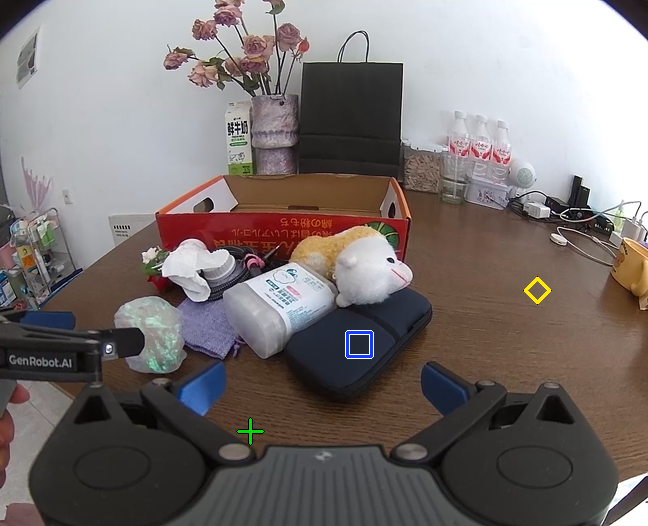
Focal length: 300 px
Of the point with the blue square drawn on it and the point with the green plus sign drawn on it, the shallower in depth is the point with the green plus sign drawn on it.
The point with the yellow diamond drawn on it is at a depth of 13.3 in.
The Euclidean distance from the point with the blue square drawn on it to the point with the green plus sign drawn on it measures 4.0 in.
